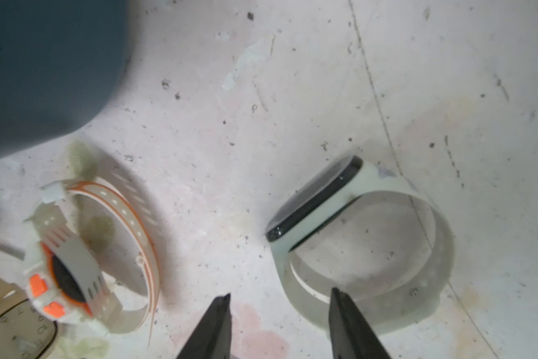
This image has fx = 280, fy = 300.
Along the line the hand is pointing, how far ahead of the fingertips does the orange-and-white watch at column 69, row 293 lie, in millimeters? A rough figure will do.
10 mm
Which way must you shift to be aligned with the orange-and-white watch at column 69, row 293: left or right?
Left
